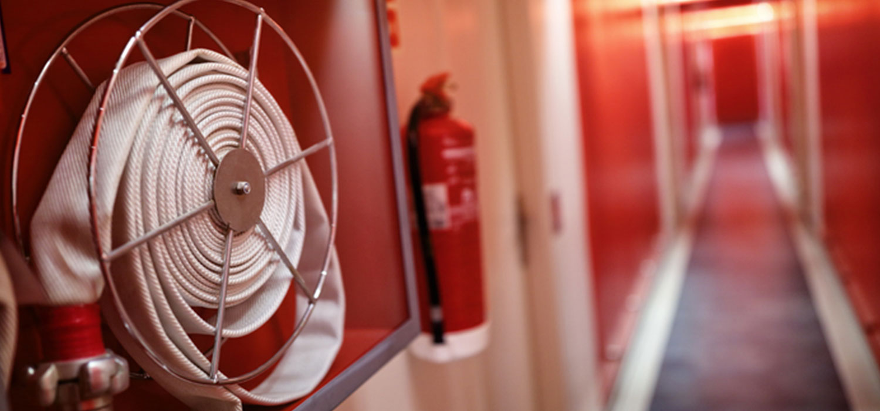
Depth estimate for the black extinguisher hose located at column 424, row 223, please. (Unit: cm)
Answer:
197.4 centimetres
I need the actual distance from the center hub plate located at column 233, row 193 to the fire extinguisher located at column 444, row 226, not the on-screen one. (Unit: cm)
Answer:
67.7 centimetres
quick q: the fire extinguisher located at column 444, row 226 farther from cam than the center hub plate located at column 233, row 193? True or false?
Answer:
true
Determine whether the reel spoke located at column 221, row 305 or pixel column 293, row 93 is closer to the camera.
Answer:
the reel spoke located at column 221, row 305
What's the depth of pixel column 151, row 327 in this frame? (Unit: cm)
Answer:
123.0 centimetres
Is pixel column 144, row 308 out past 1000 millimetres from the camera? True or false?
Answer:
true
